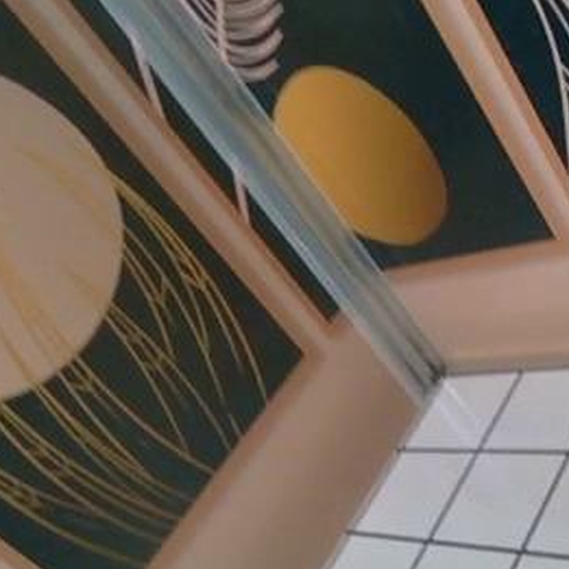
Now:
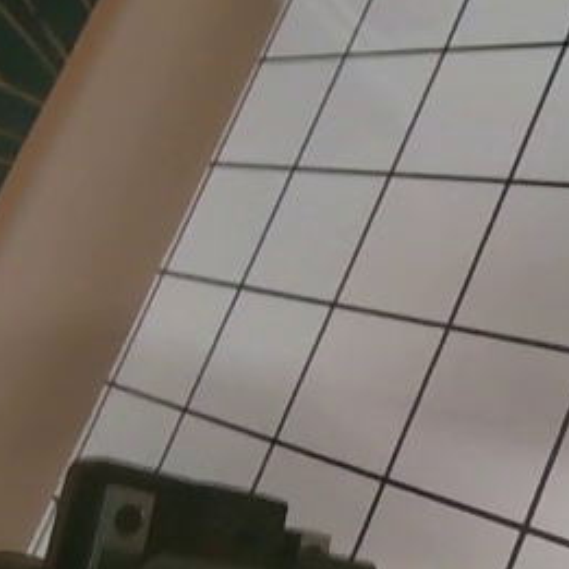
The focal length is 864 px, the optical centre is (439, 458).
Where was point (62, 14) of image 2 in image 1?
[244, 406]
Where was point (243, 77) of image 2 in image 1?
[383, 462]
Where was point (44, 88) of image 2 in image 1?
[219, 462]
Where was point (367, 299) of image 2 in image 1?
out of view
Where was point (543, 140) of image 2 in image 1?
out of view
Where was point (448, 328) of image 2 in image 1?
out of view
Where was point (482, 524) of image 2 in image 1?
out of view
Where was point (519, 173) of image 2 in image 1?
out of view
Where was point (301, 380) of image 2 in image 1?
out of view
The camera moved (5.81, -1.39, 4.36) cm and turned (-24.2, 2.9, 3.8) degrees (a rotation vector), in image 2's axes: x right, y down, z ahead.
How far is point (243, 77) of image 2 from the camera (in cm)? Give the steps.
Same point in image 1: (383, 462)
Lens distortion: small
With the camera's turn undone = (383, 462) rotated by (24.2, -2.9, -3.8) degrees = (318, 80)
Disparity in x = 318 − 243 = 75 px
Pixels from centre = 318 − 439 = -121 px
Depth = (focal length × move right − pixels from centre × move ahead) ÷ disparity = (864 × 5.81 − (-121) × 4.36) ÷ 75 = (5019.84 − (-527.56)) ÷ 75 = 5547.4 ÷ 75 = 74.0 cm
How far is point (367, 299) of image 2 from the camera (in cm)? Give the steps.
Same point in image 1: out of view, so can't triangulate
Depth ≈ 56.5 cm
